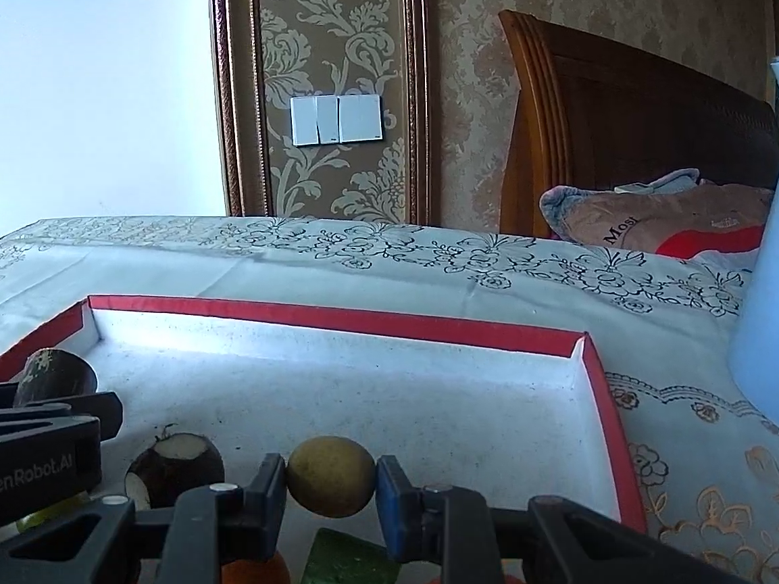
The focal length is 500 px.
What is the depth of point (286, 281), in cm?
40.5
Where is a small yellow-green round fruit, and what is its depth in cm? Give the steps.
Position in the image: (331, 471)
Endpoints: (331, 436), (331, 517)
Size in the image = 517 − 436 = 81 px
Actual size ≈ 2.3 cm
Distance = focal length × actual size ÷ size in the image = 500 × 2.3 ÷ 81 = 14.2 cm
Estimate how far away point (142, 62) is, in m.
0.740
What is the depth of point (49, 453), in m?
0.108
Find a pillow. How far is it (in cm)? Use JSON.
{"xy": [680, 215], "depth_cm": 87.5}
